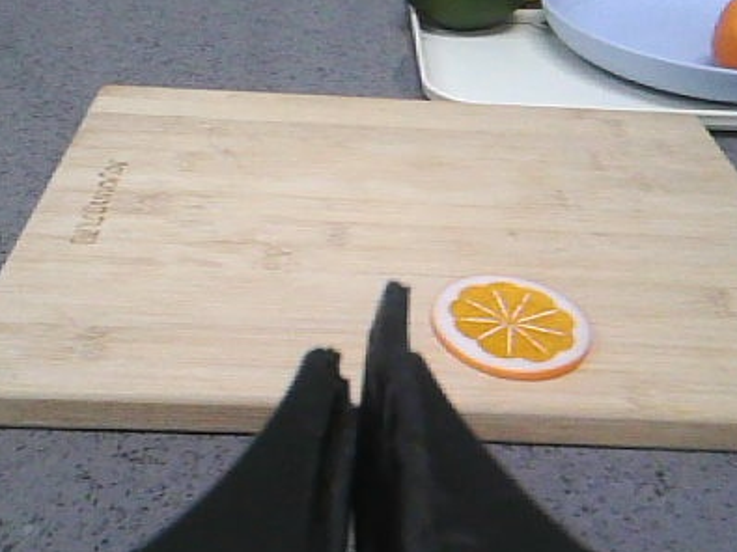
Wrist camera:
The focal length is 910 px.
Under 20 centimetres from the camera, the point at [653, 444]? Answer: Nope
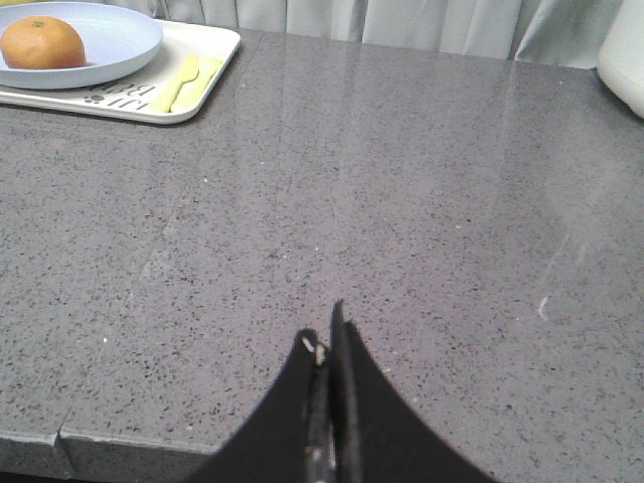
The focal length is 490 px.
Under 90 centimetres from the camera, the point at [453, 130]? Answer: Yep
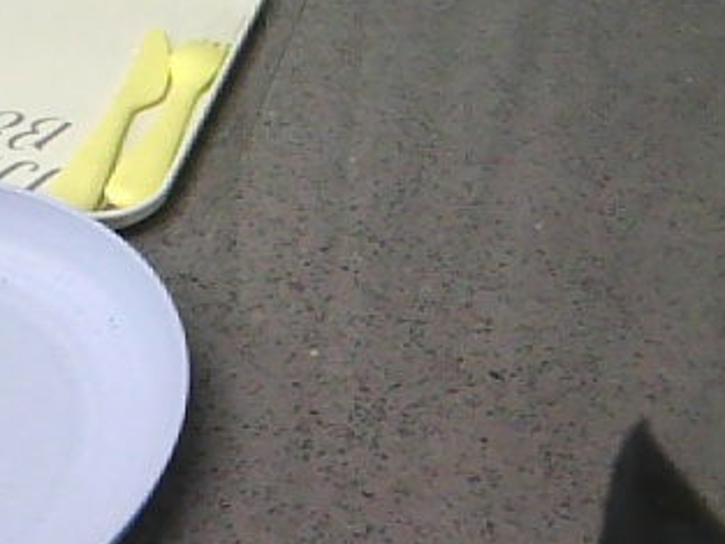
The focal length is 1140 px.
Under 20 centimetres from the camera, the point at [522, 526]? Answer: Nope
